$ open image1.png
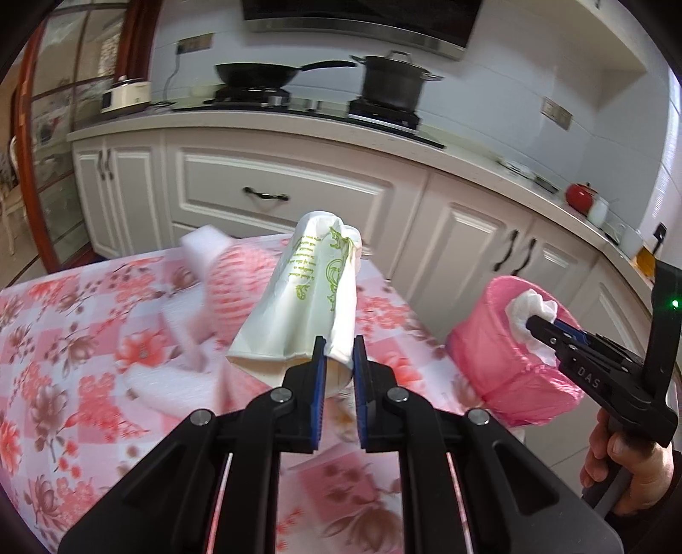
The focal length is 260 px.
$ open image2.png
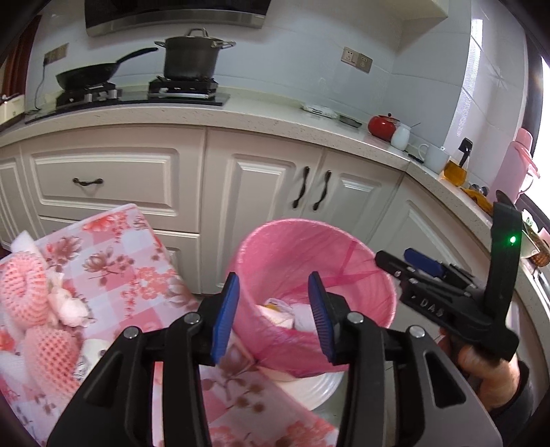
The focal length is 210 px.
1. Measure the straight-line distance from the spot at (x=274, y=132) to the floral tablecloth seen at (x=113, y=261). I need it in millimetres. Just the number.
409
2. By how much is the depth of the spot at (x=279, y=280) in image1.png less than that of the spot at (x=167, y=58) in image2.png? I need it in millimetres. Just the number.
329
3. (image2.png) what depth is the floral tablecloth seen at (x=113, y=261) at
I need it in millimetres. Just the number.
270
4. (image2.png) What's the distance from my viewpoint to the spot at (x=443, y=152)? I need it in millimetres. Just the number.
525
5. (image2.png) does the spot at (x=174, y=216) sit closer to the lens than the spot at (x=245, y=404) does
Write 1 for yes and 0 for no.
0
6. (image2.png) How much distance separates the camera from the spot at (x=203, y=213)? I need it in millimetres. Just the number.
578
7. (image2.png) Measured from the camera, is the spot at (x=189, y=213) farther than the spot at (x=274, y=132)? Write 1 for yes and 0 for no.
1
